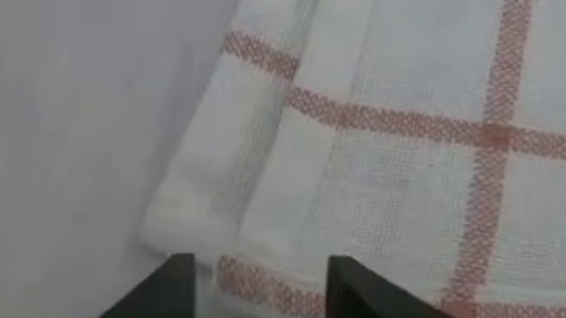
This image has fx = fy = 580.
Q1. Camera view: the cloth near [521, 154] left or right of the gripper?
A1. right

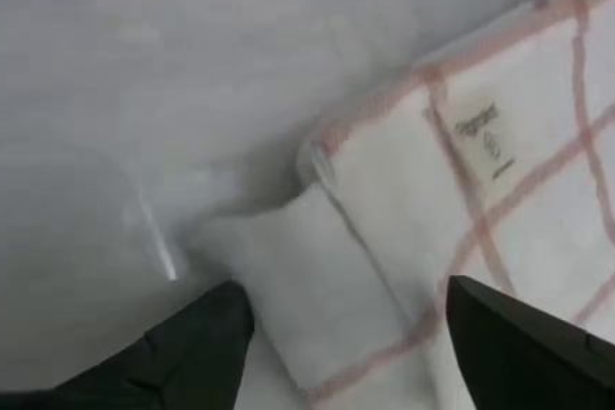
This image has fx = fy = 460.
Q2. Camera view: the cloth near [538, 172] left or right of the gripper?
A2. right

